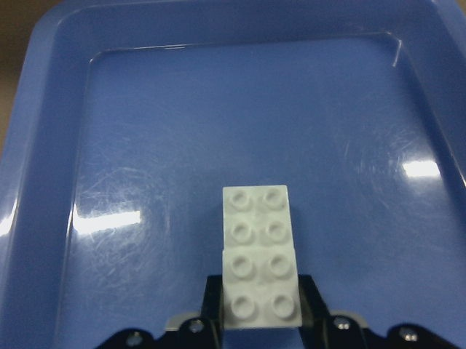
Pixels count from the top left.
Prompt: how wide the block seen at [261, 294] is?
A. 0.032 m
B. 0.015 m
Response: A. 0.032 m

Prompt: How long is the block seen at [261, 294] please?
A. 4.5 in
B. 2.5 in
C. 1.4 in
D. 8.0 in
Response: B. 2.5 in

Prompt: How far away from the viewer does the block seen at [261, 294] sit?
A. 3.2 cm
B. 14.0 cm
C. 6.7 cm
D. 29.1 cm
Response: B. 14.0 cm

